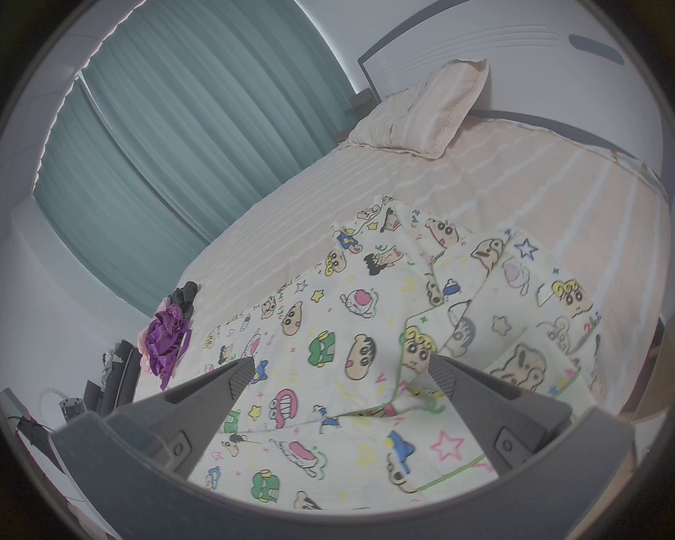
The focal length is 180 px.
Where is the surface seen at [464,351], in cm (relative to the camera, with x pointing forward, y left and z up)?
(14.1, -12.1, -7.7)

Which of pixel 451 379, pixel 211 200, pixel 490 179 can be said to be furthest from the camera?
pixel 211 200

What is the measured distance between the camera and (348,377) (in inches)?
7.09

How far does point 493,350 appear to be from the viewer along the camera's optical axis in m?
0.125

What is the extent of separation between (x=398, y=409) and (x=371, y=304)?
124 mm

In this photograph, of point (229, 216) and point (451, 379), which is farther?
point (229, 216)

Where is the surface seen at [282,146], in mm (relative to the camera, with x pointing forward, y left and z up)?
(1204, 424, 958)

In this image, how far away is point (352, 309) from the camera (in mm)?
238

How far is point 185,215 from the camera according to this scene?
1239mm

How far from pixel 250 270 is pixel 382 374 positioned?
44.9cm

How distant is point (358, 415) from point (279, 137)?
160.3 cm

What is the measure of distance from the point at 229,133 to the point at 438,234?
1.563 m

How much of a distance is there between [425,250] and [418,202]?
0.423 ft

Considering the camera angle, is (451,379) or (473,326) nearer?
(451,379)

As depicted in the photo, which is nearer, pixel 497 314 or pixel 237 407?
pixel 497 314

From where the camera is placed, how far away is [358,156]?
0.659 m

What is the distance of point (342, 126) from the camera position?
1284mm

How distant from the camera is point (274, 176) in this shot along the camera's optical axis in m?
1.319

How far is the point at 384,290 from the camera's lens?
22.5 centimetres

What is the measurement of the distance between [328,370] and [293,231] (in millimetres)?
389

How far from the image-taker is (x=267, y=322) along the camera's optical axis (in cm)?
30.9

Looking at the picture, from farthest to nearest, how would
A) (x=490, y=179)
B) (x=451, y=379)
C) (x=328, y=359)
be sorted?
1. (x=490, y=179)
2. (x=328, y=359)
3. (x=451, y=379)

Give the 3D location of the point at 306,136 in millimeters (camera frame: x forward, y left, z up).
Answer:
(1214, 239, 1048)
